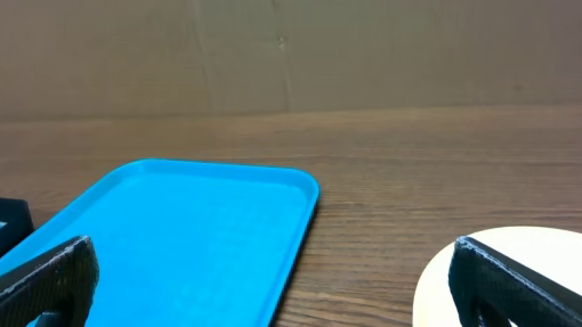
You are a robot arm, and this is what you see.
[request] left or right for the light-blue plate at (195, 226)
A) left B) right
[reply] A
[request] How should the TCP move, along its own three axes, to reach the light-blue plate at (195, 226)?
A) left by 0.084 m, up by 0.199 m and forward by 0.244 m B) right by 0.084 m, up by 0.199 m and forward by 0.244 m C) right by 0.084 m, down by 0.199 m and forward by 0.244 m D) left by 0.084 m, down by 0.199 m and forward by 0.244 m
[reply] D
